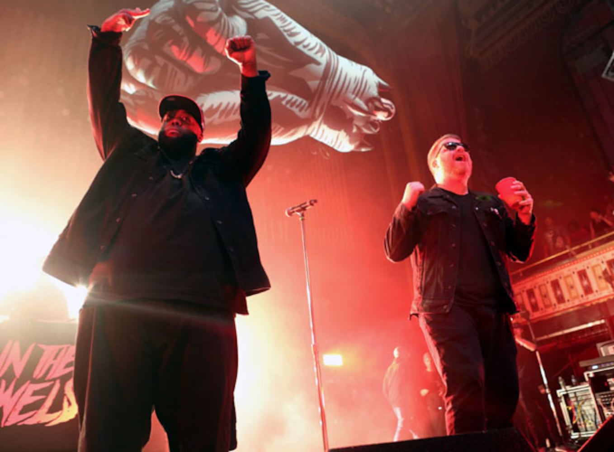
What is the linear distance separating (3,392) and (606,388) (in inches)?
204

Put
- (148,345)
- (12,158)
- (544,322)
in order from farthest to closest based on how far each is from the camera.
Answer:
(544,322) > (12,158) > (148,345)

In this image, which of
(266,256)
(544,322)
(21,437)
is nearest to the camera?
(21,437)

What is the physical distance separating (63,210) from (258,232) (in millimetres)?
2718

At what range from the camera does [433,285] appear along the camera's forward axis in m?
1.83

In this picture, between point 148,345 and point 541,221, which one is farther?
point 541,221

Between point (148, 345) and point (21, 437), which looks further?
point (21, 437)

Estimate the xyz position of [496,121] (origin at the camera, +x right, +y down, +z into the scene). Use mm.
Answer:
(3936, -2172, 9148)

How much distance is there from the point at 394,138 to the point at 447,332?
7.05 metres

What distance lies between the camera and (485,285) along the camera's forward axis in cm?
182

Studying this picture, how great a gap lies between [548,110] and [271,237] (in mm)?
6076

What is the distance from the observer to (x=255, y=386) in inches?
273

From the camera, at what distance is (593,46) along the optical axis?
8.05m

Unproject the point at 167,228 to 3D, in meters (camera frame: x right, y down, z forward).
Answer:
(-0.36, 0.01, 1.15)

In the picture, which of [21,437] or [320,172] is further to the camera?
[320,172]

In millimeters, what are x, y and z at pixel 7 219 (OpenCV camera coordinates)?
(-3214, -70, 4723)

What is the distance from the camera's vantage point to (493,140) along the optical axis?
30.4ft

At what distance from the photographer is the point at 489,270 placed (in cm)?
188

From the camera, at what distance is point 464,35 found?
898cm

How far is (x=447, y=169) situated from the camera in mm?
2184

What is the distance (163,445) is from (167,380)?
7.71ft

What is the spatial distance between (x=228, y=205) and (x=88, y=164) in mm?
4830

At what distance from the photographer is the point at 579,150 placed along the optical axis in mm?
8344
